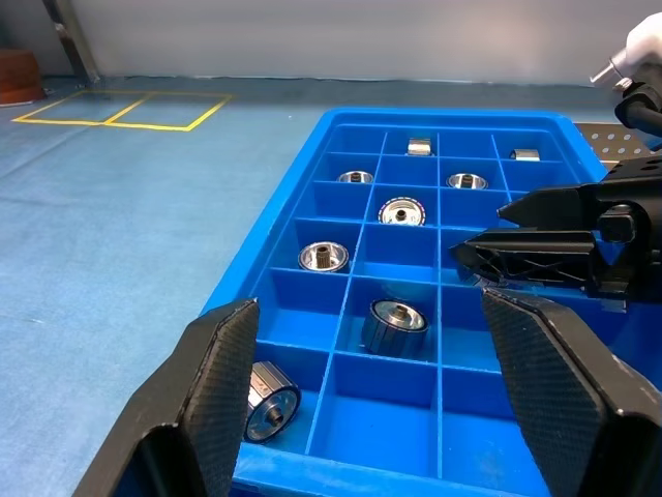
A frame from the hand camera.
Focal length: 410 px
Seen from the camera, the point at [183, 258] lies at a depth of 32.3 cm.
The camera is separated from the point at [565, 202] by 23.0 cm.
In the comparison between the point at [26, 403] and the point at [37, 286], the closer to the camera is the point at [26, 403].
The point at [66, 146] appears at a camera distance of 52.2 cm.
